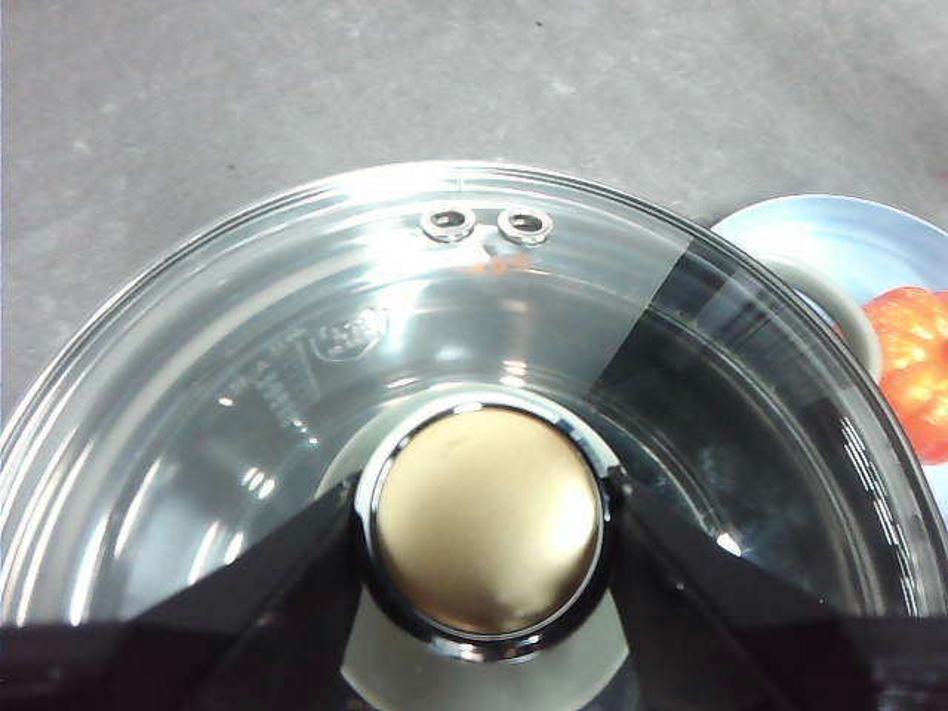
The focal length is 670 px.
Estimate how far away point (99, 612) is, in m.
0.16
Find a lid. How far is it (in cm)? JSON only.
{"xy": [258, 362], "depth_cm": 18.2}
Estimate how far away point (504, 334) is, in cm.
19.6
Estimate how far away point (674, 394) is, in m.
0.19
